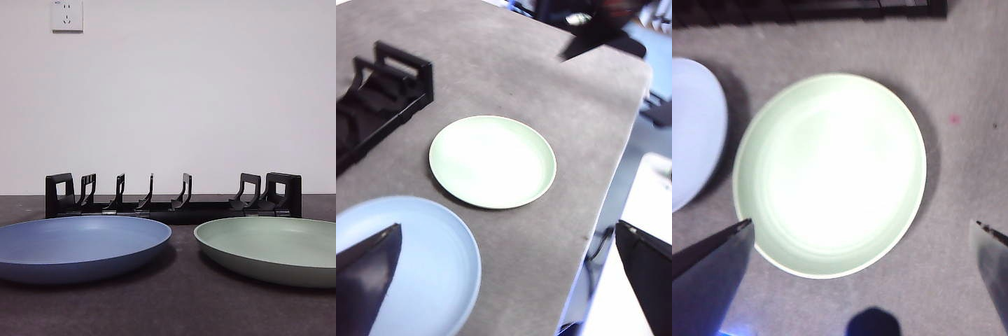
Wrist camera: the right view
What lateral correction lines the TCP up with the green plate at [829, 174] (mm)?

Left: 42 mm.

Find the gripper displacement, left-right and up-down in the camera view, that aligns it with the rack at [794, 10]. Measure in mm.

Left: 87 mm, up: 108 mm.

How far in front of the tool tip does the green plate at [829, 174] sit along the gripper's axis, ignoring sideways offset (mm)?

201 mm.

